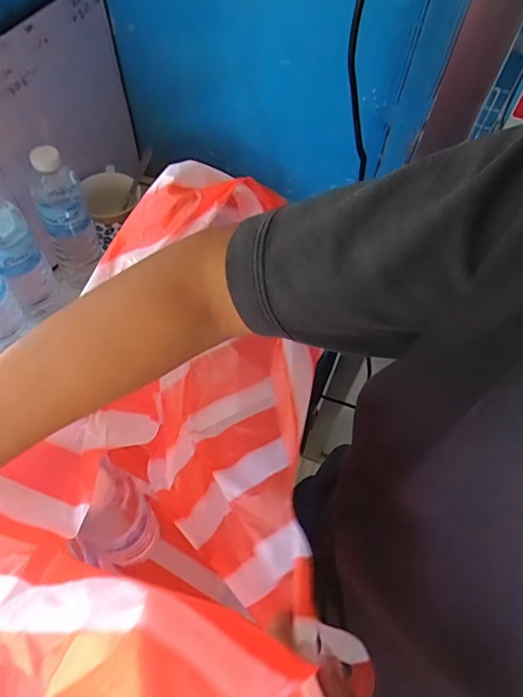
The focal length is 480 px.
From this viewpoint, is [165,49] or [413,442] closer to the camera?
[413,442]

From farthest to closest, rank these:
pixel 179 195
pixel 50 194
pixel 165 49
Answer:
pixel 165 49, pixel 50 194, pixel 179 195

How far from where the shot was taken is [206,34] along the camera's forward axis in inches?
24.77

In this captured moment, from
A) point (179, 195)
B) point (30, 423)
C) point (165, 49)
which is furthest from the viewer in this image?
point (165, 49)

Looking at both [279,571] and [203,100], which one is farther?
[203,100]

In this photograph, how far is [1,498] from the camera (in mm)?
297

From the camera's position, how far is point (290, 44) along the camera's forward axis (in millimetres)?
571

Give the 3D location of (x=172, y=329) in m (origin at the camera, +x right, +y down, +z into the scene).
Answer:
(-0.051, -0.011, 0.276)

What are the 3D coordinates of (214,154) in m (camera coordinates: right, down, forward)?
(-0.074, -0.304, 0.762)

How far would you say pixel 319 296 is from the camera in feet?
0.778

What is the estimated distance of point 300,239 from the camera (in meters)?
0.241

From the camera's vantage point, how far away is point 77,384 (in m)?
0.277

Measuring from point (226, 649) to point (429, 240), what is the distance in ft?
0.590

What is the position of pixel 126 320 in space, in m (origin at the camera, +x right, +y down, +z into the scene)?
(-0.074, -0.015, 0.267)

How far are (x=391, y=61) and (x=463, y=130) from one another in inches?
13.60

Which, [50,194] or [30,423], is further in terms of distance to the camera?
[50,194]

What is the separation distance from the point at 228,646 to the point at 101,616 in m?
0.058

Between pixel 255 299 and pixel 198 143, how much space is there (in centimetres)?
57.8

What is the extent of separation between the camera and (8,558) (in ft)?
0.870

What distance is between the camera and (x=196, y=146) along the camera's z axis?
754 millimetres

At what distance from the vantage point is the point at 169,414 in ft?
1.160

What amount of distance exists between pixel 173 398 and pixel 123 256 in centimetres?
10.8
